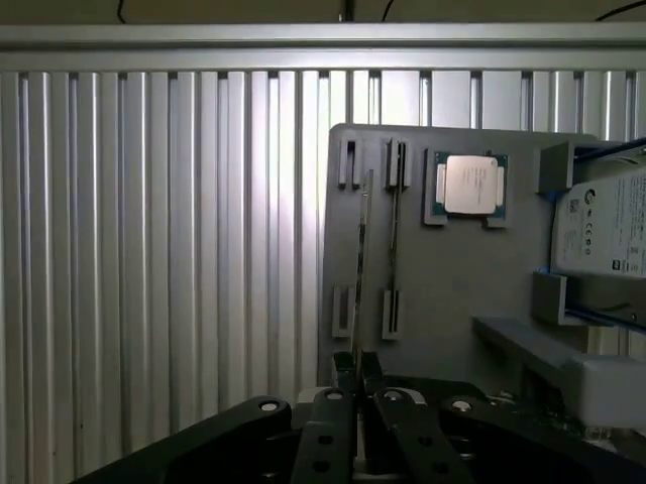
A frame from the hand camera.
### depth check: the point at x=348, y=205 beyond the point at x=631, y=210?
Yep

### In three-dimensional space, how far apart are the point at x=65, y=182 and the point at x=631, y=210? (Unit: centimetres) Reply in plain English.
From the point at x=65, y=182 to the point at x=631, y=210 it is 39.4 centimetres.

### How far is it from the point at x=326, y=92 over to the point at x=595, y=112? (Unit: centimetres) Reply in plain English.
The distance separating the point at x=326, y=92 and the point at x=595, y=112 is roughly 21.0 centimetres.

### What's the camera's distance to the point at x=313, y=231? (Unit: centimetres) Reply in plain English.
Seen from the camera, the point at x=313, y=231 lies at a depth of 31.2 centimetres.

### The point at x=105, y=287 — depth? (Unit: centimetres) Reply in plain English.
From the lens, the point at x=105, y=287 is about 31.6 centimetres away.

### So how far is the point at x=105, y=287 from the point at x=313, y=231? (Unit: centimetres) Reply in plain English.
The real-world distance between the point at x=105, y=287 and the point at x=313, y=231 is approximately 17.3 centimetres.

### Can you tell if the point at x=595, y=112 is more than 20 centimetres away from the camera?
Yep

